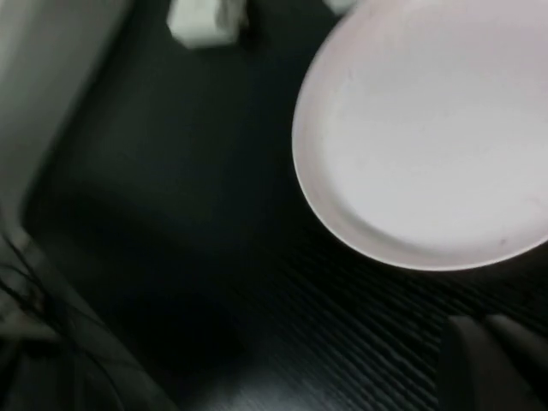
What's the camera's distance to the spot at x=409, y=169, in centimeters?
31.5 centimeters from the camera.
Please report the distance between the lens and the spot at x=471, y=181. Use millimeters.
Roughly 293 millimeters.
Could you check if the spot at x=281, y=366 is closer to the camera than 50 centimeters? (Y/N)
Y.
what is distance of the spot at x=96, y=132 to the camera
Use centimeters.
49.5 centimeters.
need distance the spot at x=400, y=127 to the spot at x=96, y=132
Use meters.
About 0.300 meters.
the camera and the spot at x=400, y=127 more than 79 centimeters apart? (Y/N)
N.
